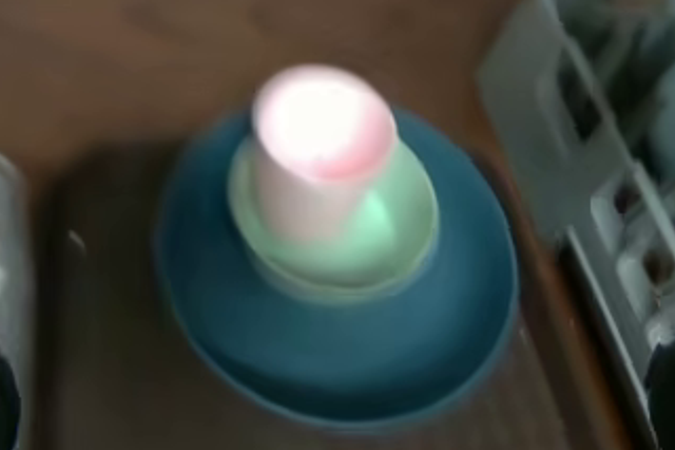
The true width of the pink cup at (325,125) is 73 millimeters.
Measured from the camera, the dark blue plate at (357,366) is 382 millimeters away.
